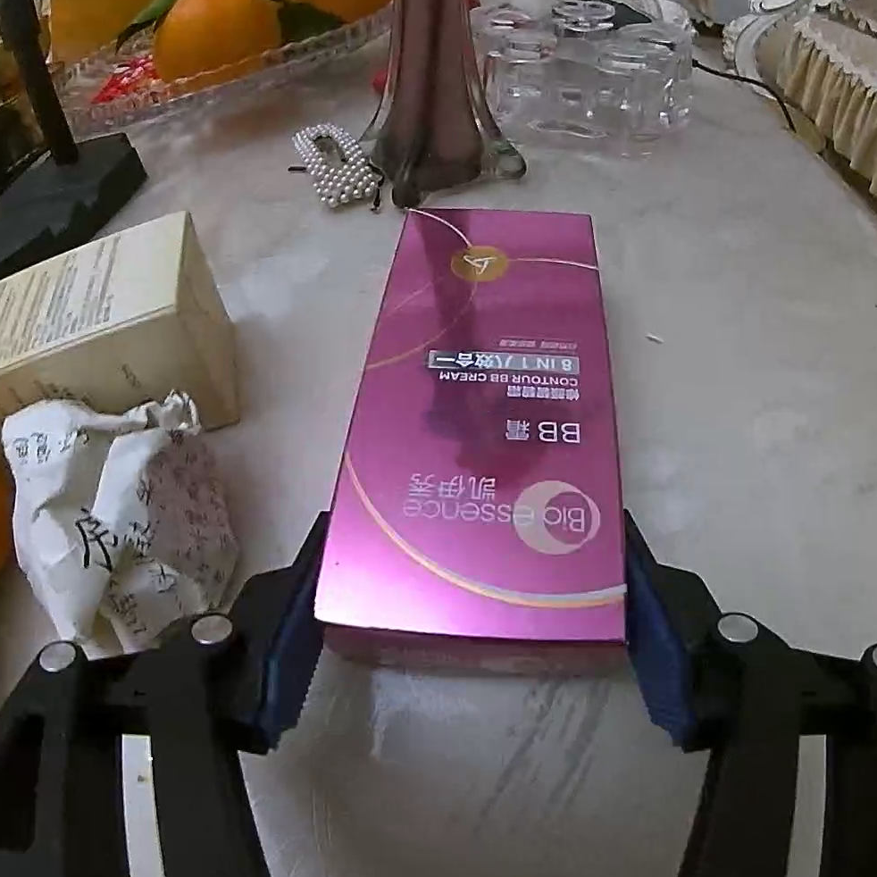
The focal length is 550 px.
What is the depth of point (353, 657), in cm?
10.6
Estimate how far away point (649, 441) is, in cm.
14.2
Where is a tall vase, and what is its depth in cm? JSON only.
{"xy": [433, 137], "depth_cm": 20.7}
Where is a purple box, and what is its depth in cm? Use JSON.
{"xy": [478, 520], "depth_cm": 10.1}
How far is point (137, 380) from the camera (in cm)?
12.1
